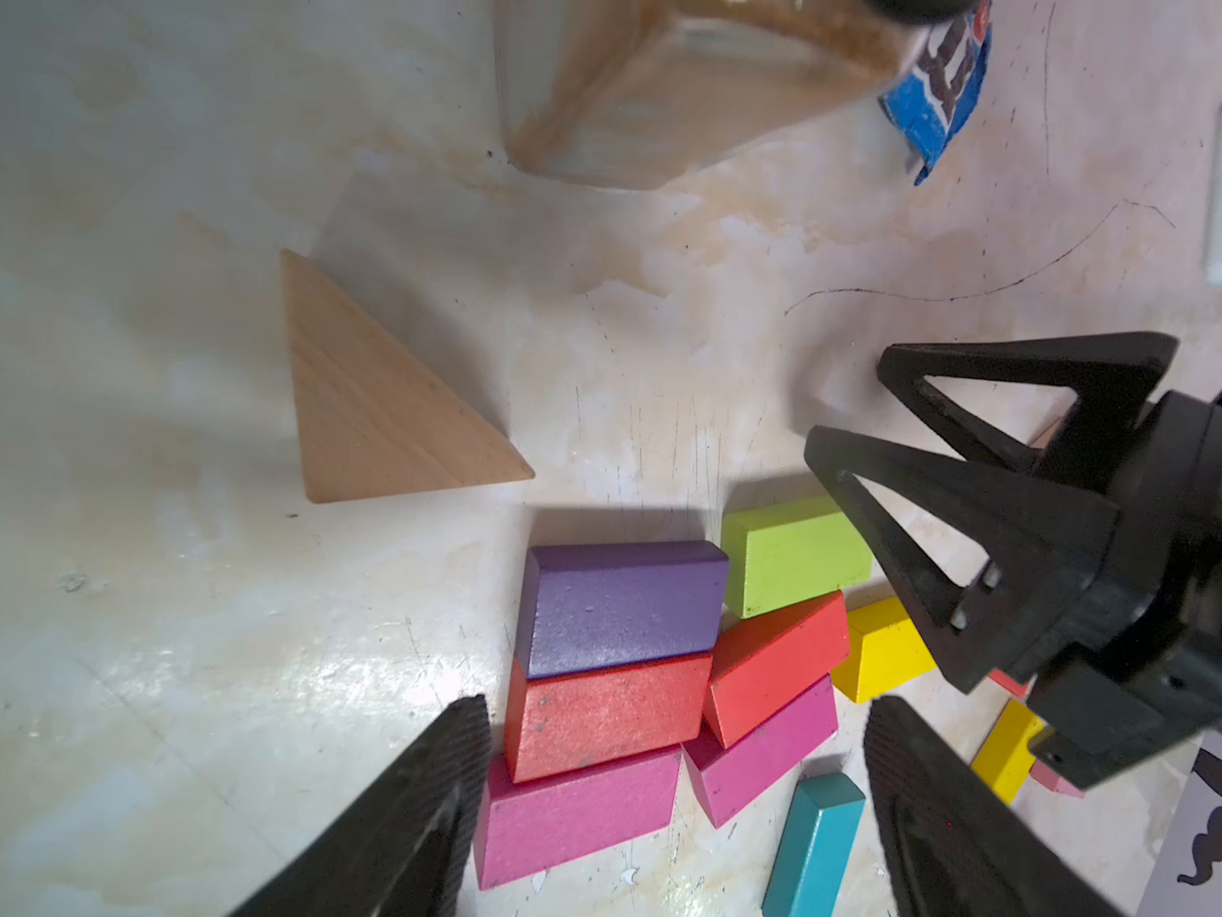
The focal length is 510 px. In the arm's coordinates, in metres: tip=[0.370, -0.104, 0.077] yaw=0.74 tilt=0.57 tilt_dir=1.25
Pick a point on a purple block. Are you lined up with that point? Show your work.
Purple block: at (616, 603)
Where the gripper would land: (577, 604)
Offset right in the image ≈ 0.011 m
Offset up in the image ≈ -0.002 m
Image right, in the arm's axes = (cos(yaw), sin(yaw)) = (cos(0.74), sin(0.74)) = (0.738, 0.674)
Image up, in the arm's axes = (-sin(yaw), cos(yaw)) = (-0.674, 0.738)
Move = offset right · image right + offset up · image up = 0.011 · (0.738, 0.674) + (-0.002) · (-0.674, 0.738) = (0.009, 0.006) m
Goal = tip + move = (0.370, -0.104) + (0.009, 0.006) = (0.379, -0.098) m
Length of the move = √(0.009² + 0.006²) = 0.011 m
Lined up (within 0.02 m)? 0.011 < 0.02, so yes
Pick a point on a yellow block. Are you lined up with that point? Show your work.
Yellow block: at (891, 657)
Where the gripper would land: (577, 604)
Offset right in the image ≈ 0.134 m
Offset up in the image ≈ -0.058 m
Image right, in the arm's axes = (cos(yaw), sin(yaw)) = (cos(0.74), sin(0.74)) = (0.738, 0.674)
Image up, in the arm's axes = (-sin(yaw), cos(yaw)) = (-0.674, 0.738)
Move = offset right · image right + offset up · image up = 0.134 · (0.738, 0.674) + (-0.058) · (-0.674, 0.738) = (0.138, 0.048) m
Goal = tip + move = (0.370, -0.104) + (0.138, 0.048) = (0.508, -0.056) m
Length of the move = √(0.138² + 0.048²) = 0.146 m
Lined up (within 0.02 m)? 0.146 ≥ 0.02, so no
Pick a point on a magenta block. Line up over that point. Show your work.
Magenta block: at (734, 772)
Where the gripper would land: (577, 604)
Offset right in the image ≈ 0.055 m
Offset up in the image ≈ -0.076 m
Image right, in the arm's axes = (cos(yaw), sin(yaw)) = (cos(0.74), sin(0.74)) = (0.738, 0.674)
Image up, in the arm's axes = (-sin(yaw), cos(yaw)) = (-0.674, 0.738)
Move = offset right · image right + offset up · image up = 0.055 · (0.738, 0.674) + (-0.076) · (-0.674, 0.738) = (0.092, -0.019) m
Goal = tip + move = (0.370, -0.104) + (0.092, -0.019) = (0.462, -0.123) m
Length of the move = √(0.092² + (-0.019)²) = 0.094 m
Lined up already (within 0.02 m)? 0.094 ≥ 0.02, so no
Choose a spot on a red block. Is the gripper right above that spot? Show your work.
Red block: at (784, 647)
Where the gripper would land: (577, 604)
Offset right in the image ≈ 0.075 m
Offset up in the image ≈ -0.035 m
Image right, in the arm's axes = (cos(yaw), sin(yaw)) = (cos(0.74), sin(0.74)) = (0.738, 0.674)
Image up, in the arm's axes = (-sin(yaw), cos(yaw)) = (-0.674, 0.738)
Move = offset right · image right + offset up · image up = 0.075 · (0.738, 0.674) + (-0.035) · (-0.674, 0.738) = (0.079, 0.025) m
Goal = tip + move = (0.370, -0.104) + (0.079, 0.025) = (0.449, -0.079) m
Length of the move = √(0.079² + 0.025²) = 0.083 m
Lined up (within 0.02 m)? 0.083 ≥ 0.02, so no
